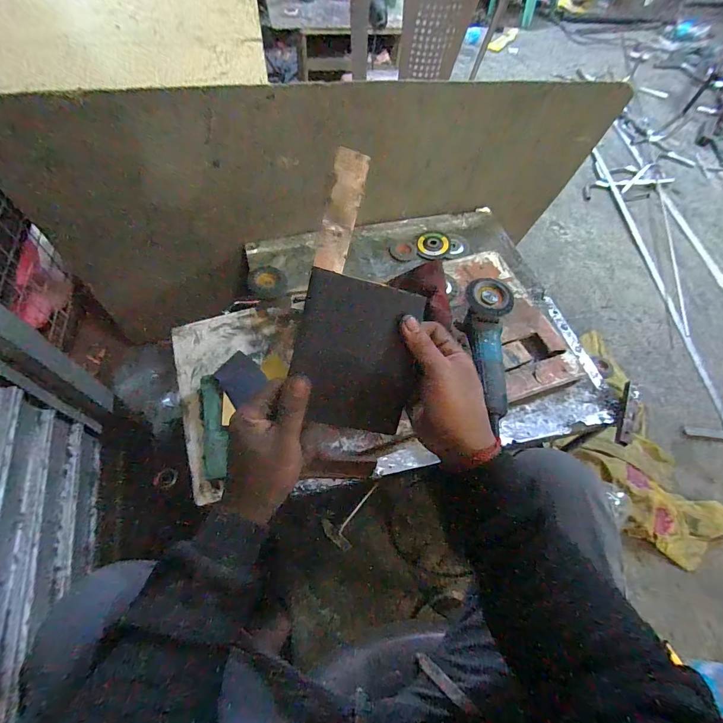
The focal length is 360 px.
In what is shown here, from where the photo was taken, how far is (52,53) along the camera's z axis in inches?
20.52

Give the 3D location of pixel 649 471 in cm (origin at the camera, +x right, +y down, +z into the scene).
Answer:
(78.1, 29.7, 99.1)

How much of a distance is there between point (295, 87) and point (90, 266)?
2.121ft

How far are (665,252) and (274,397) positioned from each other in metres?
1.743

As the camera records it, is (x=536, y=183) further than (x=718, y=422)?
No

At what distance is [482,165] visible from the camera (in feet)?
2.839

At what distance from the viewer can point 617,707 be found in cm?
28.1

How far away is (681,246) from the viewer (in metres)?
1.449

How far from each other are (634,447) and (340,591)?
86.3 centimetres

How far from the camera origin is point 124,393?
3.408 feet

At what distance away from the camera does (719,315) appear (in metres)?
1.342

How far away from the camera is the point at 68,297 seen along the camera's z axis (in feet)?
3.372

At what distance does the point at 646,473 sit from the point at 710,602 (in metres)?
0.296

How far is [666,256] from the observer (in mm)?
1416

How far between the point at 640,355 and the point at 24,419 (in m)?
1.590

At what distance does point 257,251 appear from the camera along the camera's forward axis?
840 millimetres

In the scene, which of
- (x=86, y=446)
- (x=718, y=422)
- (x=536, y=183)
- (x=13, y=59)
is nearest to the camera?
(x=13, y=59)

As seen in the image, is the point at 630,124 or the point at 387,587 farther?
the point at 630,124

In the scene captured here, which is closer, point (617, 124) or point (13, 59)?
point (13, 59)

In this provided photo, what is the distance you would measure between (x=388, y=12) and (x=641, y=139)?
1442 mm

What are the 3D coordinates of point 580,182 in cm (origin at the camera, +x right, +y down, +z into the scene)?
(99.8, -81.4, 166.0)

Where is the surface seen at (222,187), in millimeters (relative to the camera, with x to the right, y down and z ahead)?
(-276, -347, 726)

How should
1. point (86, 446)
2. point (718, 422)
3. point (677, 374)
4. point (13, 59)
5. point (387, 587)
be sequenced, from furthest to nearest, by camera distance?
1. point (677, 374)
2. point (718, 422)
3. point (387, 587)
4. point (86, 446)
5. point (13, 59)
